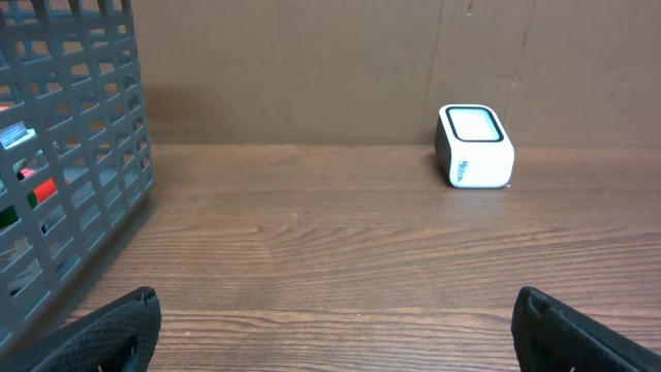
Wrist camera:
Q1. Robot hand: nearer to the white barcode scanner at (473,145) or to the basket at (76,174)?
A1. the basket

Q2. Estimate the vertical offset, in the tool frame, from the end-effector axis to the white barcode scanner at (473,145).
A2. down 0.080 m

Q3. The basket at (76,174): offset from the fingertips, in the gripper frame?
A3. left 0.211 m; down 0.039 m; forward 0.181 m

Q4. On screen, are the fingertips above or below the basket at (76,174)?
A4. below

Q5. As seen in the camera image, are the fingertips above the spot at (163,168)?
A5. no

